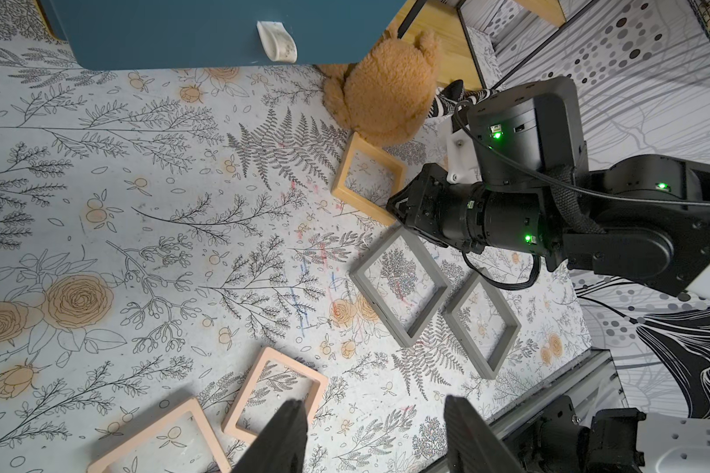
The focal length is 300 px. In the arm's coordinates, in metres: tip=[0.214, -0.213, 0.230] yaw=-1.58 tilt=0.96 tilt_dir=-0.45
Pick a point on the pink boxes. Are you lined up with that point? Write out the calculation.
Pink boxes: pixel (271, 356)
Spot straight below the gripper: (247, 378)
Gap right in the picture ~ 0.018 m
Gap up in the picture ~ 0.017 m
Picture right, in the arm's axes = (cos(yaw), sin(yaw)) = (cos(-1.58), sin(-1.58)) = (-0.009, -1.000)
Picture up, in the arm's axes = (-sin(yaw), cos(yaw)) = (1.000, -0.009)
Move = gap right * picture right + gap up * picture up = 0.018 * (-0.009, -1.000) + 0.017 * (1.000, -0.009) = (0.017, -0.018) m
New position = tip + move = (0.214, -0.213) + (0.017, -0.018) = (0.231, -0.231) m
Distance to move = sqrt(0.017**2 + (-0.018)**2) = 0.025 m
Lined up (within 0.02 m)? 0.025 >= 0.02, so no
